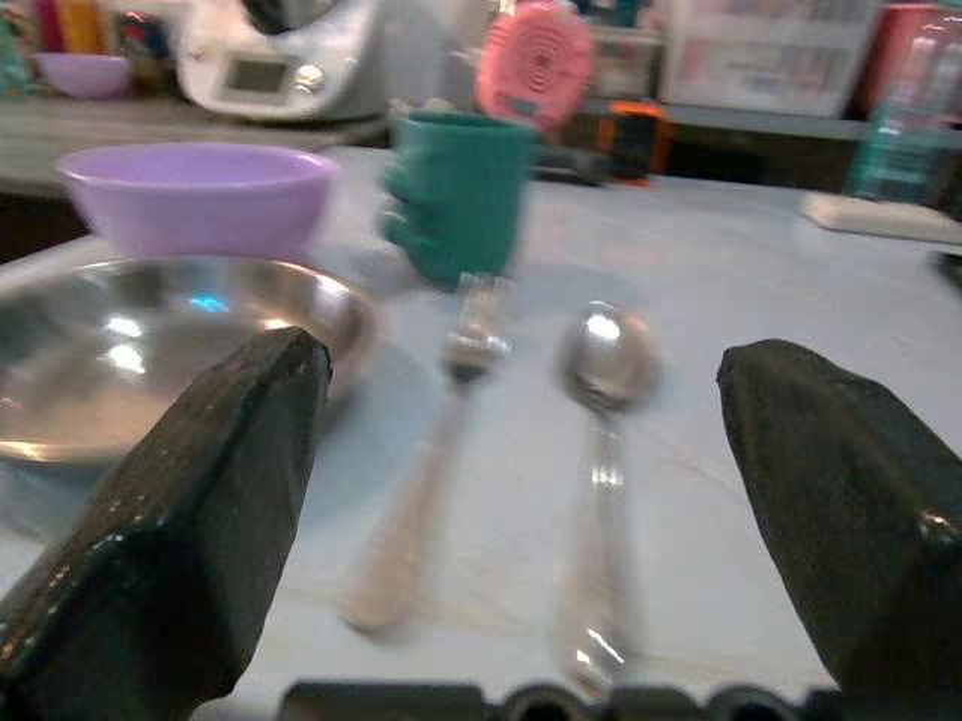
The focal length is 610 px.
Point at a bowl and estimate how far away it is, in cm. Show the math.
Position in the image: (161, 199)
Opposite edges: (70, 196), (325, 203)
Size in pixels = √((325 − 70)² + (203 − 196)²) = 255 px
Actual size ≈ 12.4 cm
Depth = focal length × actual size / size in pixels = 610 × 12.4 / 255 = 29.7 cm
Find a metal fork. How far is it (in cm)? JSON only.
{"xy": [379, 600], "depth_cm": 16.4}
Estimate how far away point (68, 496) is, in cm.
19.0
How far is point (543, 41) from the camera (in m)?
0.698
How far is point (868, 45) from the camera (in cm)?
69.1
